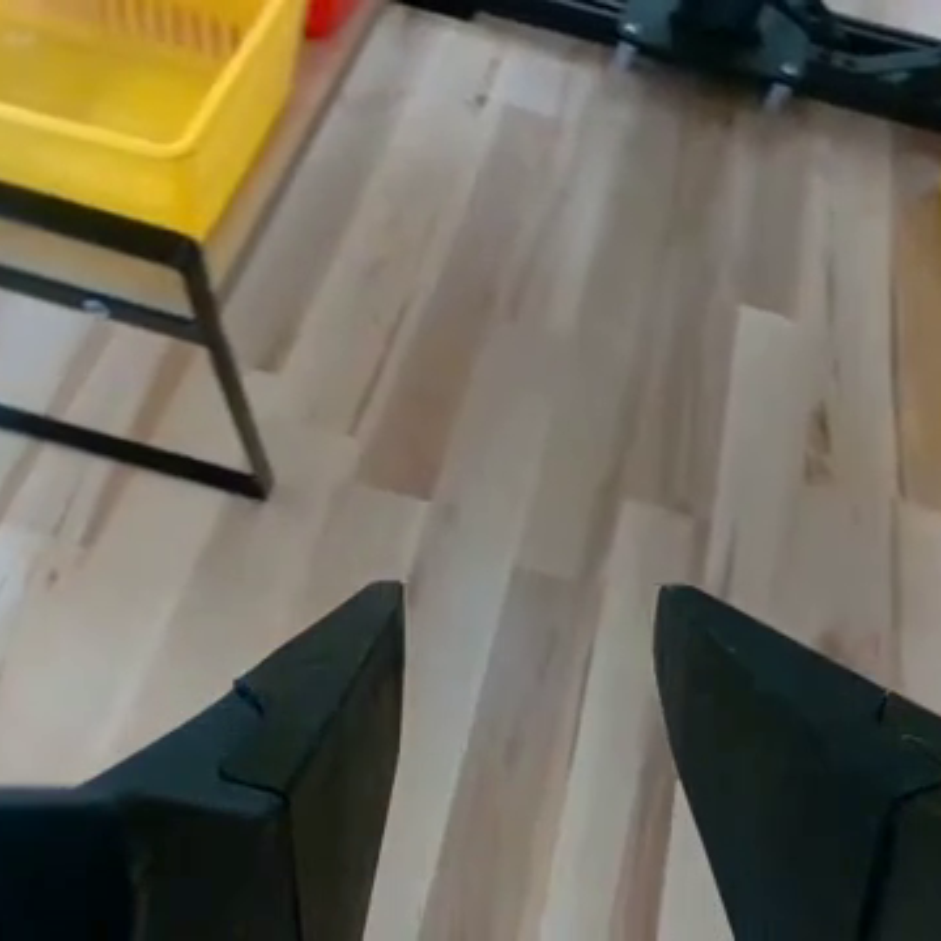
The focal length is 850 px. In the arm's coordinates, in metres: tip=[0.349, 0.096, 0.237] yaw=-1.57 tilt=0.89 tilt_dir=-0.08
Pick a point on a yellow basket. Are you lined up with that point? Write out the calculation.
Yellow basket: pixel (100, 103)
Spot straight below the gripper: (435, 862)
Error right in the picture ≈ -0.128 m
Error up in the picture ≈ 0.219 m
Picture right, in the arm's axes = (cos(yaw), sin(yaw)) = (cos(-1.57), sin(-1.57)) = (0.001, -1.000)
Picture up, in the arm's axes = (-sin(yaw), cos(yaw)) = (1.000, 0.001)
Move = error right × picture right + error up × picture up = -0.128 × (0.001, -1.000) + 0.219 × (1.000, 0.001) = (0.219, 0.128) m
Goal = tip + move = (0.349, 0.096) + (0.219, 0.128) = (0.568, 0.224) m
Length of the move = √(0.219² + 0.128²) = 0.254 m
Lined up (within 0.02 m)? 0.254 ≥ 0.02, so no
